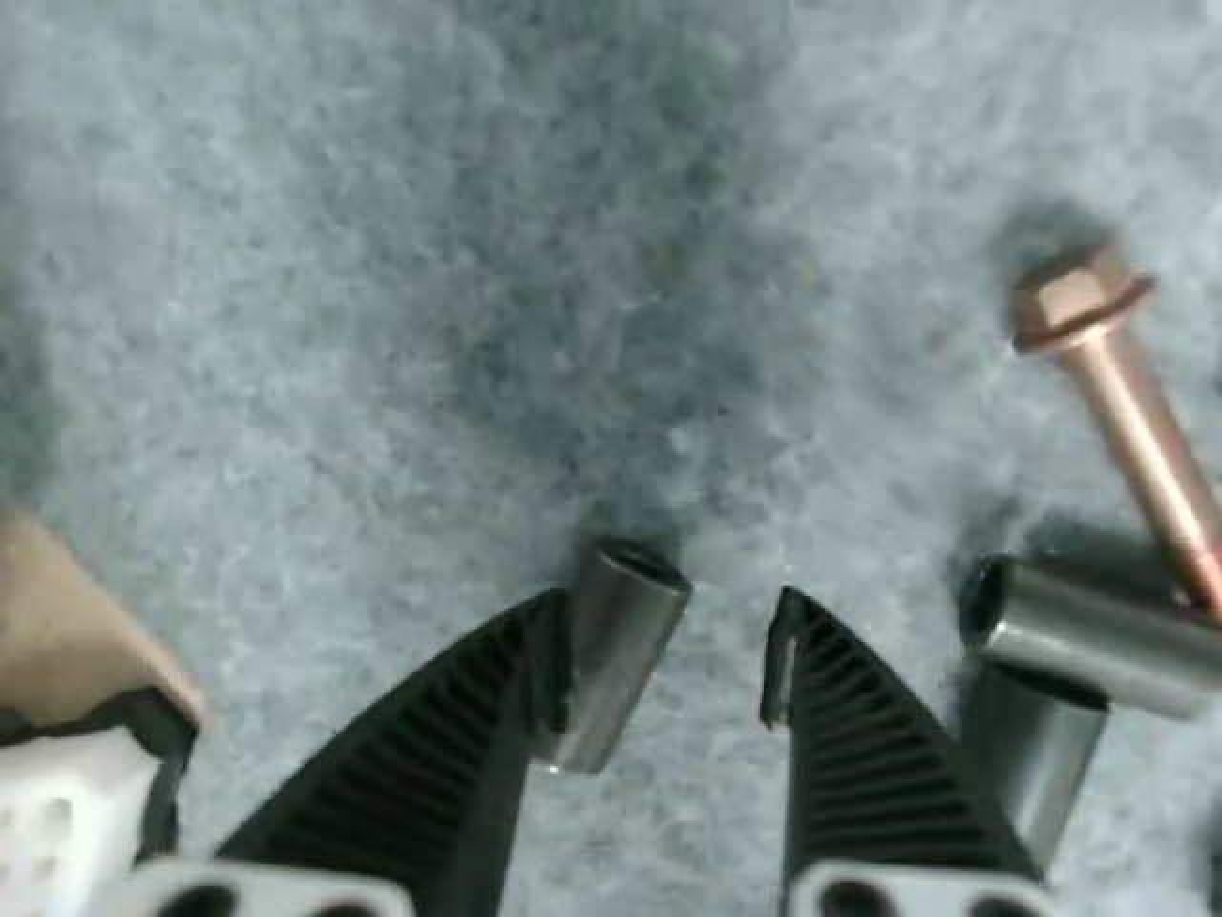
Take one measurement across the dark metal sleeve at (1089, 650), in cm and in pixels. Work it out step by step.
Physical size ~ 1.4 cm
Endpoints: (1080, 683), (1107, 593)
Apparent size = sqrt((1107 - 1080)**2 + (683 - 593)**2) = 94 px
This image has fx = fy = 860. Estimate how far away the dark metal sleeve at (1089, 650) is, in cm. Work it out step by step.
Distance = focal length * physical size / apparent size = 860 * 1.4 / 94 = 12.8 cm
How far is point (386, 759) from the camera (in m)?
0.090
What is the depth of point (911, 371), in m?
0.134
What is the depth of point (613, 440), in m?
0.139
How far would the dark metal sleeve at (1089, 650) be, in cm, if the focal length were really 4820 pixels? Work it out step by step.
Distance = focal length * physical size / apparent size = 4820 * 1.4 / 94 = 71.8 cm
